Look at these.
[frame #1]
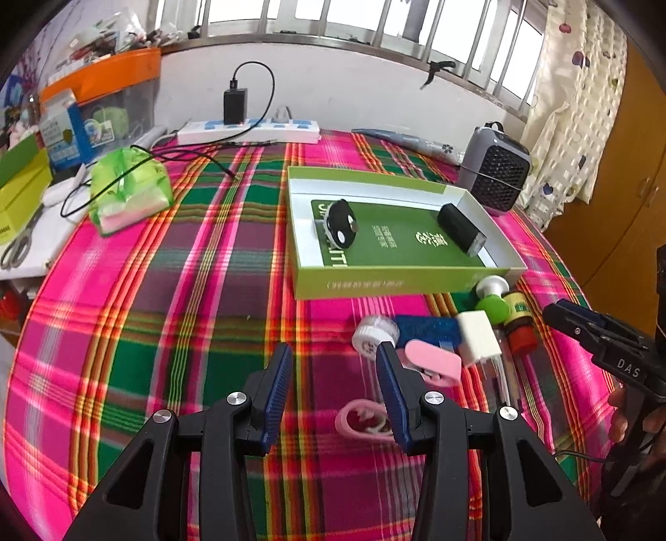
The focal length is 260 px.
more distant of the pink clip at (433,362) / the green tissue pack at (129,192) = the green tissue pack
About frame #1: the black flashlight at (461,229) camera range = 10.0in
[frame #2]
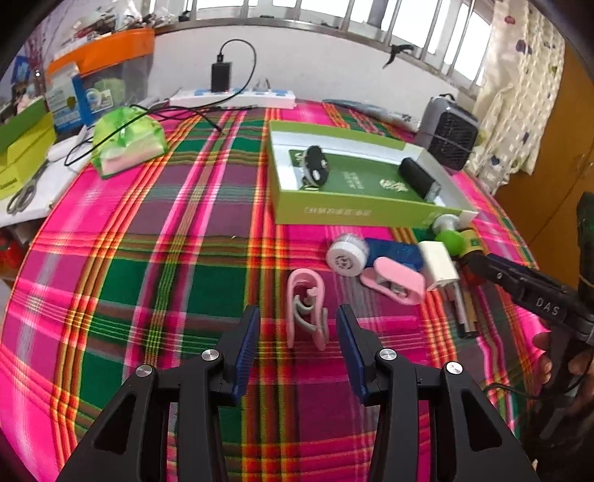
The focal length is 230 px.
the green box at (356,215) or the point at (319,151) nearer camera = the green box at (356,215)
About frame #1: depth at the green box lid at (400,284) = 7.5in
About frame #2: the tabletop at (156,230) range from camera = 6.4in
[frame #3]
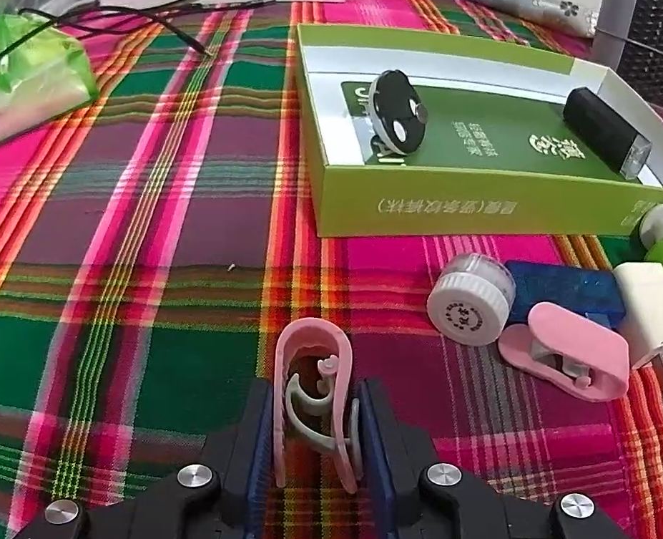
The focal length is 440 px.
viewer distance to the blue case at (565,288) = 5.8in
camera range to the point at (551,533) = 2.4in
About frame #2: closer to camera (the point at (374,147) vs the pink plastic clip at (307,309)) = the pink plastic clip at (307,309)
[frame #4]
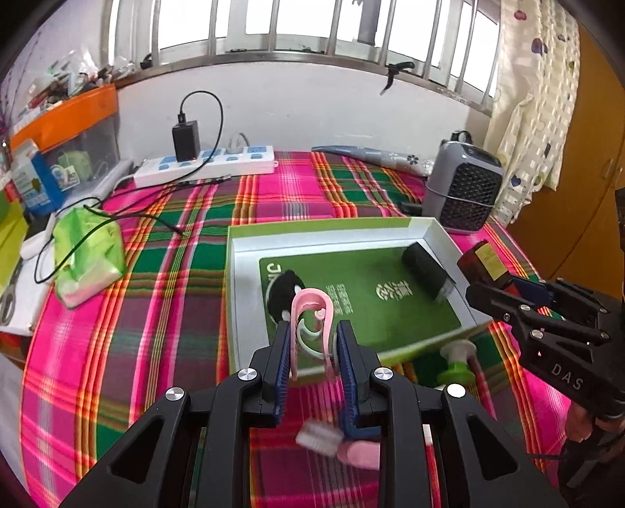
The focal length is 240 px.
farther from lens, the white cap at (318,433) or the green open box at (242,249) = the green open box
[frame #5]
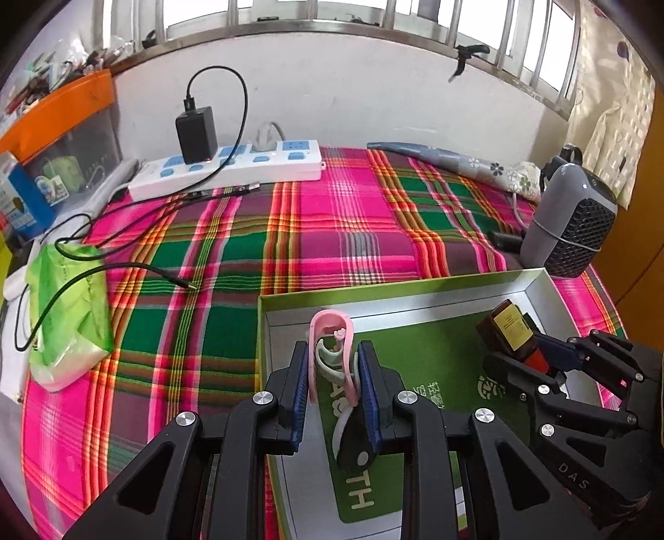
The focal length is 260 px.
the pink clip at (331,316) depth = 4.9in
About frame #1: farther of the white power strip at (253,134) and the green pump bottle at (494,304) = the white power strip
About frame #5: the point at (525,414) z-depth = 5.0in
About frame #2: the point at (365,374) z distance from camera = 2.8in
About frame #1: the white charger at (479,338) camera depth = 6.5in
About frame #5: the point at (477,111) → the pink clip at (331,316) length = 23.3in
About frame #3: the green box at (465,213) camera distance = 6.6in
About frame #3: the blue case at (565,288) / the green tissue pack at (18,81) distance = 11.3in
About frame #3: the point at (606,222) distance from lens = 7.2in
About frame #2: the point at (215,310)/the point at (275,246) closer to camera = the point at (215,310)
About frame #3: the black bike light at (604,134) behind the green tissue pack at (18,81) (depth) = 1.7in
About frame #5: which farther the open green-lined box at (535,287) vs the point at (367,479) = the open green-lined box at (535,287)
